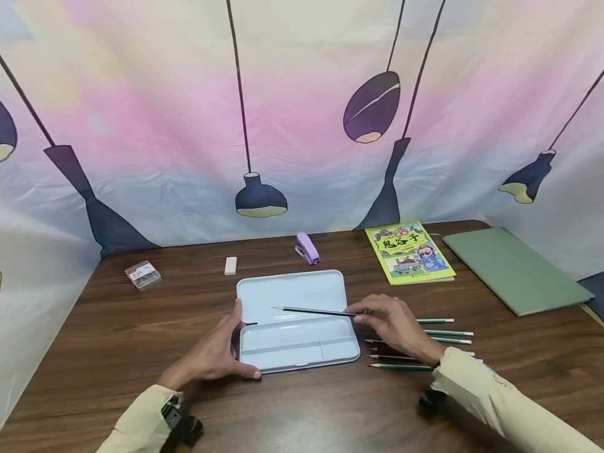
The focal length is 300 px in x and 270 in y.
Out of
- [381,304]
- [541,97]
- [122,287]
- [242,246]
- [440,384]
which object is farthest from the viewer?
[242,246]

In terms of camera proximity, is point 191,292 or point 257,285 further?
point 191,292

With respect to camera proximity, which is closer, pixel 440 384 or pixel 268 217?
pixel 440 384

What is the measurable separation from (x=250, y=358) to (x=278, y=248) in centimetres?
30.4

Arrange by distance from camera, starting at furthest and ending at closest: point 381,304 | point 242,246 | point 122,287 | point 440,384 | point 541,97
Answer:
point 242,246 > point 122,287 > point 541,97 > point 381,304 > point 440,384

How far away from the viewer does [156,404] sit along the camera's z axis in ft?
1.177

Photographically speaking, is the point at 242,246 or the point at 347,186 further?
the point at 242,246

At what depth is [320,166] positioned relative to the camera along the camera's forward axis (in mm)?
569

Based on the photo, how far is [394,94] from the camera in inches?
19.46

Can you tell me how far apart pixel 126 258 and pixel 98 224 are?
118 mm

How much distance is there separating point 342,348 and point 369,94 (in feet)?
1.533

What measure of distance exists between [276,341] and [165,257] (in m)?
0.372

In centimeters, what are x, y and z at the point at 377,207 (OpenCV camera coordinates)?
(18.2, -5.2, 71.6)

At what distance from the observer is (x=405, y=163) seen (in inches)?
24.51

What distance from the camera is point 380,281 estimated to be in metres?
0.643

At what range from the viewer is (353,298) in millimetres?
607

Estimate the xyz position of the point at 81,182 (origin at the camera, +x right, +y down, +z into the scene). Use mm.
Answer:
(-403, -89, 536)

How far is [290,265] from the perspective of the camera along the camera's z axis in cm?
68.7

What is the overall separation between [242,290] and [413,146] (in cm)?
45.4

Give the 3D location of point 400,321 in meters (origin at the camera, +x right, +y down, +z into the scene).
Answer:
(0.145, 0.154, 0.437)

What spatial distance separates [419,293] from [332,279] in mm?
186

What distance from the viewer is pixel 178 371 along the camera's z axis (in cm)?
39.4

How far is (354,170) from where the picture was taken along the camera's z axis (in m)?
0.590
